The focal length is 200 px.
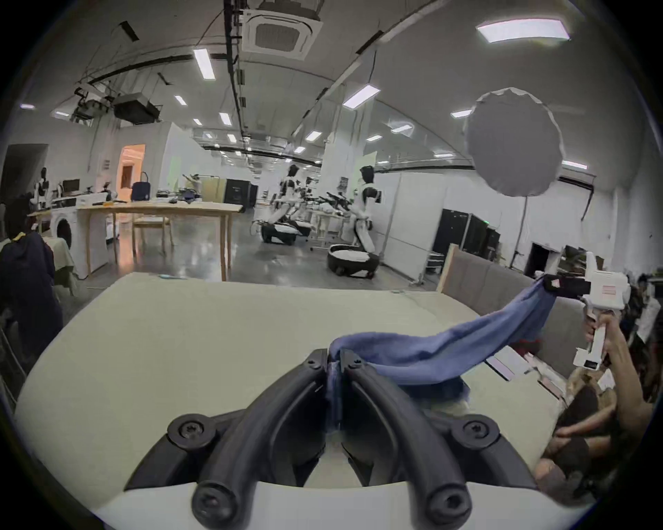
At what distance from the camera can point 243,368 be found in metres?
0.427

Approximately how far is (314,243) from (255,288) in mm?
3531

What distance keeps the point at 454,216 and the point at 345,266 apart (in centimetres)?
312.1

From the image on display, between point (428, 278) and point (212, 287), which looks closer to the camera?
point (212, 287)

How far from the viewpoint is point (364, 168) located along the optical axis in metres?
2.434

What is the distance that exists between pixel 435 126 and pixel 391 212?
228.27 inches

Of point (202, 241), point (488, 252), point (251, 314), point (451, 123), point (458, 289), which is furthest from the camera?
point (451, 123)

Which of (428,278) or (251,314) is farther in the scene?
(428,278)

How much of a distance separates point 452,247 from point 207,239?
3.722 meters

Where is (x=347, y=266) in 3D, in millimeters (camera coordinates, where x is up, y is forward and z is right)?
(-7, 2576, 207)

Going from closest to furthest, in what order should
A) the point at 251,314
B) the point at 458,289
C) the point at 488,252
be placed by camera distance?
1. the point at 251,314
2. the point at 458,289
3. the point at 488,252

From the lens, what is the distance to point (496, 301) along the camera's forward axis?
2.899ft

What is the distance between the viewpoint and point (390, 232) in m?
3.468

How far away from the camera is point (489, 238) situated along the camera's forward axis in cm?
402.1

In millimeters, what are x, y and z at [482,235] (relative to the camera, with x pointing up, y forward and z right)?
(741, 3813, 3665)

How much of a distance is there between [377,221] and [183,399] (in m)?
3.873

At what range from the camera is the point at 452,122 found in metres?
4.914

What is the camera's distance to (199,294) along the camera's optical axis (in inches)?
27.49

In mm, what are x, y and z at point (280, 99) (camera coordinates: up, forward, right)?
(6348, 5551, -1968)

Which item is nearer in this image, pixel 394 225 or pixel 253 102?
pixel 394 225

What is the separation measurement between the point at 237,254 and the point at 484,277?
9.701ft

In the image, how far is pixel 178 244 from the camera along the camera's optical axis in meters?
2.572

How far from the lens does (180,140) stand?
4.506 m
